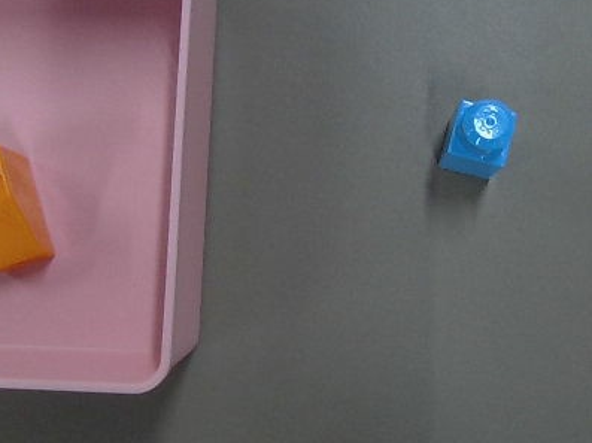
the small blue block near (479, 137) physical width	3.3 cm
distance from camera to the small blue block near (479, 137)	35.3 cm
